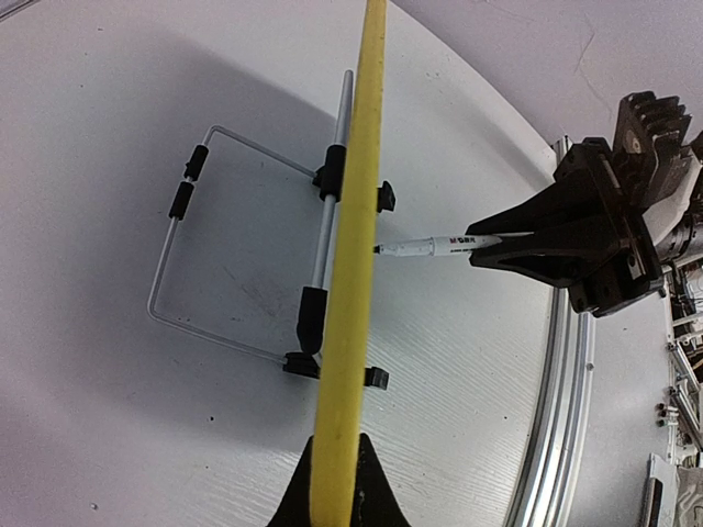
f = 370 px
Query: What's the range from the camera to the point at [67, 501], in meters? No need to be exact. Number only.
Result: 0.14
Query: I need to know which is nearer the camera, the point at [85, 81] or the point at [558, 52].
Result: point at [85, 81]
Query: For this image, determine the depth of the point at [662, 306]. Answer in meters. No need to be exact. Number only.
Result: 0.70
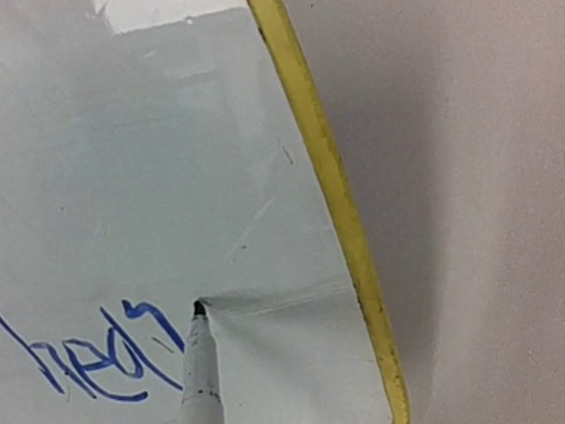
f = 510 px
Query: What's the range from the camera to the point at [278, 6], in meters? No need to be exact. Number only.
Result: 0.10
Query: I need to know which is nearer the camera, the point at [427, 153] or the point at [69, 223].
Result: point at [69, 223]
Query: For this image, determine the depth of the point at [63, 192]. Answer in meters. No need to be exact. Number only.
Result: 0.13
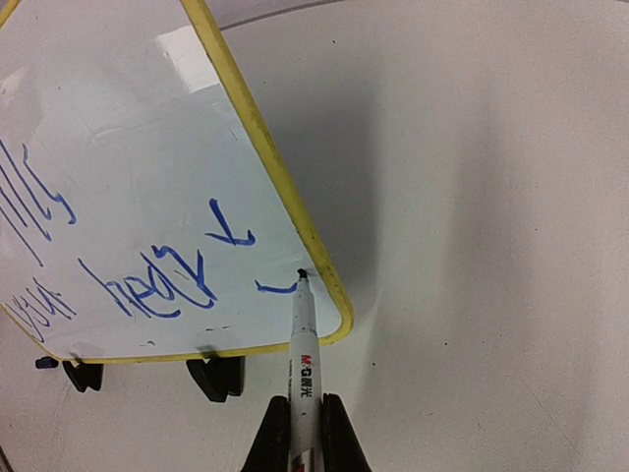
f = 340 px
Query: What's the range from the camera to the point at [50, 332], in meters? No need to be exact. Number only.
Result: 0.22
Query: For this image, determine the depth of the point at [456, 163]. Answer in meters. No need to be exact. Number only.
Result: 0.20
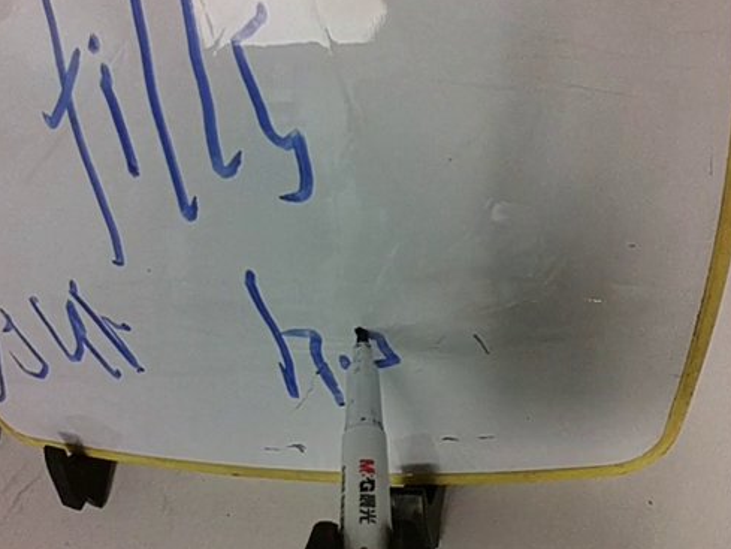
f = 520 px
Query: What's the range from the camera to the point at [417, 542], in meters? No need to be exact. Number only.
Result: 0.08
Query: For this image, determine the depth of the point at [18, 9]. Answer in meters. No need to be exact. Number only.
Result: 0.10
